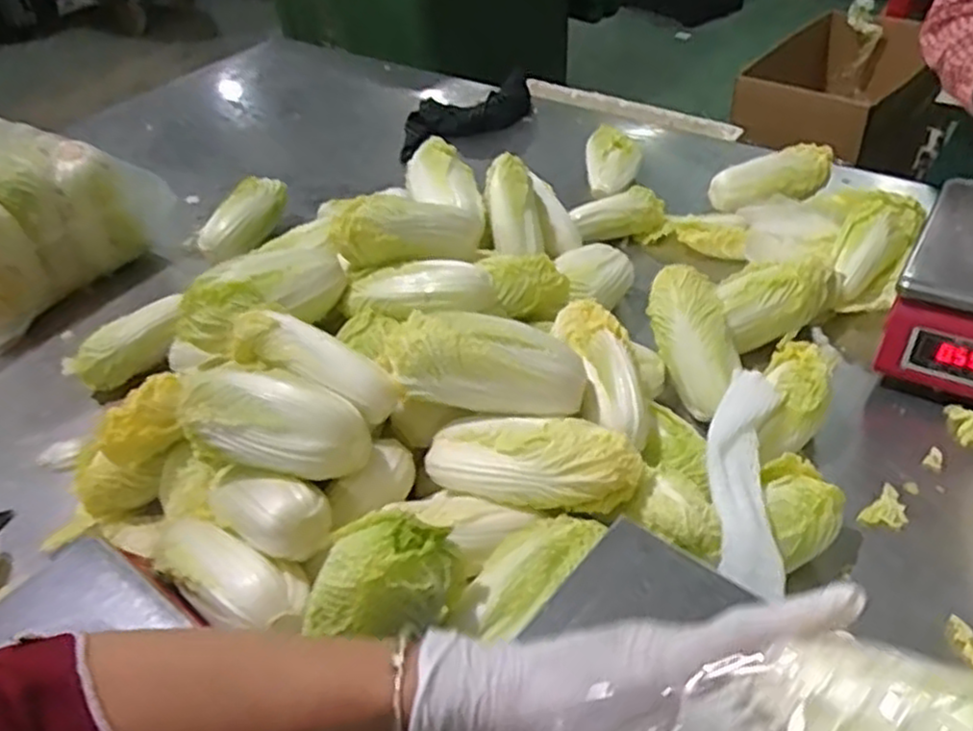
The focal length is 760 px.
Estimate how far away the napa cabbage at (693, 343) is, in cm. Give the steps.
Edges: (662, 267), (710, 420)
Actual span ≈ 15.6 cm
Apparent span = √((710 − 662)² + (420 − 267)²) = 160 px
Depth = focal length × actual span / apparent span = 760 × 15.6 / 160 = 74.1 cm
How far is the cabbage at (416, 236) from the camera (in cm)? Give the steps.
Edges: (331, 234), (482, 222)
Actual span ≈ 15.2 cm
Apparent span = √((482 − 331)² + (234 − 222)²) = 151 px
Depth = focal length × actual span / apparent span = 760 × 15.2 / 151 = 76.5 cm
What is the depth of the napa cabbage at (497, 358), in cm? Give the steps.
Edges: (384, 344), (586, 384)
Actual span ≈ 16.7 cm
Apparent span = √((586 − 384)² + (384 − 344)²) = 206 px
Depth = focal length × actual span / apparent span = 760 × 16.7 / 206 = 61.6 cm
